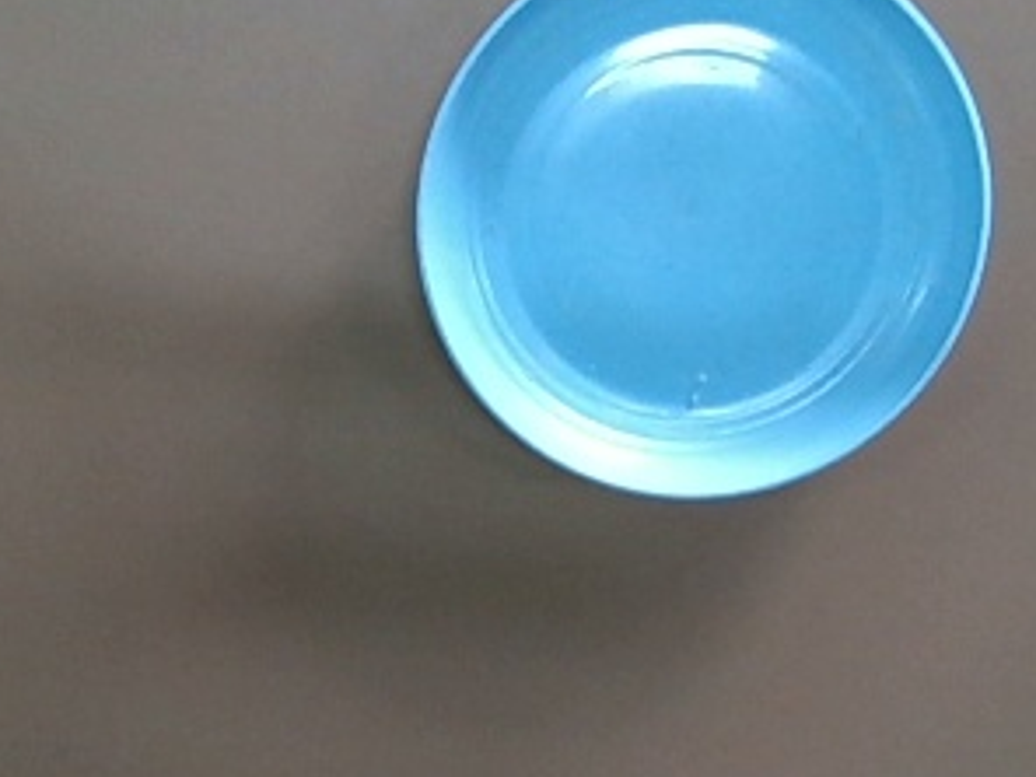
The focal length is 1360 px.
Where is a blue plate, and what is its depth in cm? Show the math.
Pixel: (708, 183)
Edges: (418, 210), (988, 210)
Apparent span = 988 - 418 = 570 px
Physical span ≈ 19.7 cm
Depth = focal length * physical span / apparent span = 1360 * 19.7 / 570 = 47.0 cm
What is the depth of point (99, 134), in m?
0.483
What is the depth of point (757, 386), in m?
0.497
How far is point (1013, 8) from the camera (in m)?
0.476
